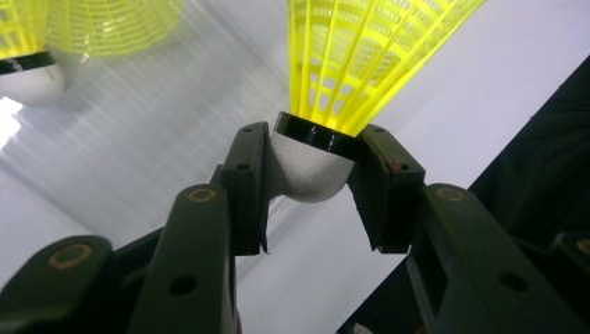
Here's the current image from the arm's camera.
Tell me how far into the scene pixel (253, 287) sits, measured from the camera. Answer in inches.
The camera is 8.2 in from pixel (253, 287).
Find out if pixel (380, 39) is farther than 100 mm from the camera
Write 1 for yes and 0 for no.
0
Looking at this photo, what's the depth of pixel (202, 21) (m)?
That's 0.178 m.
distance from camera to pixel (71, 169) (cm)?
Somewhere near 17.2 cm.
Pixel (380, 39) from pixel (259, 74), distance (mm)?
Straight line: 120 mm.
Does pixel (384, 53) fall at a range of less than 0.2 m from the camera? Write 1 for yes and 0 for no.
1
